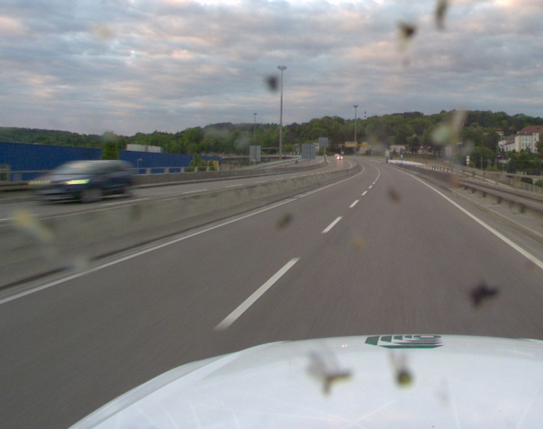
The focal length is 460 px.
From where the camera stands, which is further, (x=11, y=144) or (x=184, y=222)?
(x=11, y=144)

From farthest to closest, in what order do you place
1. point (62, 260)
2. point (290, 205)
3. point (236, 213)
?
point (290, 205) → point (236, 213) → point (62, 260)

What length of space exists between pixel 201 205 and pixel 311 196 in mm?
8705

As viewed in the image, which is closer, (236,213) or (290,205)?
(236,213)

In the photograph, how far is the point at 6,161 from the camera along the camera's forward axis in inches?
2864

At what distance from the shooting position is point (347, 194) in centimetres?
2299

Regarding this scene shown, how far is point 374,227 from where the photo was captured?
10755 millimetres

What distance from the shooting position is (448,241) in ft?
27.7

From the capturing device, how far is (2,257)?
8049mm

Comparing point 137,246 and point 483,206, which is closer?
point 137,246

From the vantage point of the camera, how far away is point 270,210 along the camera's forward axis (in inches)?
629

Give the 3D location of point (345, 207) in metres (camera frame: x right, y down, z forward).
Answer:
(2.65, -0.20, 16.14)

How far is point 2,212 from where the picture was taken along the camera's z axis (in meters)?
17.2

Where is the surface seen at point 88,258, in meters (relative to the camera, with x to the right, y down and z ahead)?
(-2.75, 0.64, 8.67)

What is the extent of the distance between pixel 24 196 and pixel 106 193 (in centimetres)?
384

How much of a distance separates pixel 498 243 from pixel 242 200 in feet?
37.2

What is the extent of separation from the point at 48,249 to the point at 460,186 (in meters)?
18.3

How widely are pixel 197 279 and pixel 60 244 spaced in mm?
3348

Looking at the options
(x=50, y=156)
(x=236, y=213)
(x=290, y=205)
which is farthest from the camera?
(x=50, y=156)

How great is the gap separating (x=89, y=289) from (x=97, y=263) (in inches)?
71.9

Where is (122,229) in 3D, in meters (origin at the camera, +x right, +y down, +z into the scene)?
(-2.84, 0.24, 10.80)

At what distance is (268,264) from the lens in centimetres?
749

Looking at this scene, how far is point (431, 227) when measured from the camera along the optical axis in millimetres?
10328
